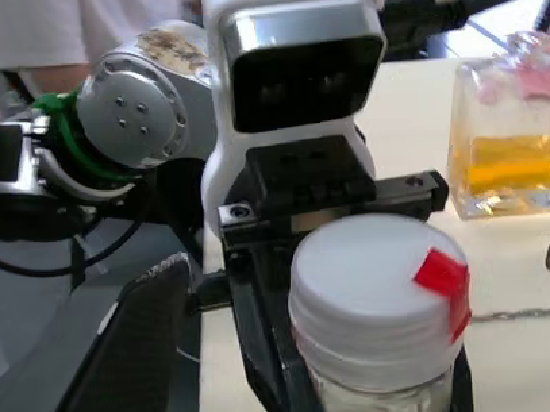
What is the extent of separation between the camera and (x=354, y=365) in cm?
9.8

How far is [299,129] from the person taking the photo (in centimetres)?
17.2

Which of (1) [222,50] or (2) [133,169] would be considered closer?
(1) [222,50]

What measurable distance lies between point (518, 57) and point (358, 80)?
0.996 ft

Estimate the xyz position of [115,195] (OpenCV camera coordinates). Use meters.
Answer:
(-0.095, -0.006, 0.328)

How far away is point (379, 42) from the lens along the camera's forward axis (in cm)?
13.4

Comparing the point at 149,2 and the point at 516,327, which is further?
the point at 149,2

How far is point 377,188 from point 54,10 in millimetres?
867

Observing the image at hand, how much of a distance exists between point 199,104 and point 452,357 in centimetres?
18.4

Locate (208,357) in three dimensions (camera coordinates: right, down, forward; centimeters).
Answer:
(-4.2, 9.6, 33.6)

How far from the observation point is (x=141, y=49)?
0.832 ft

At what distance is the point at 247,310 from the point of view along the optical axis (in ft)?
0.50

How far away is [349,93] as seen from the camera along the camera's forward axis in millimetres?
151

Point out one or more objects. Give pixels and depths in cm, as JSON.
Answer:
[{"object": "cap", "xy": [368, 280], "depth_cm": 10.0}]

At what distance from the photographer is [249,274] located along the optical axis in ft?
0.53

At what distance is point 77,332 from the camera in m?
0.07

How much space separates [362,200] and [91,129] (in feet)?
0.56
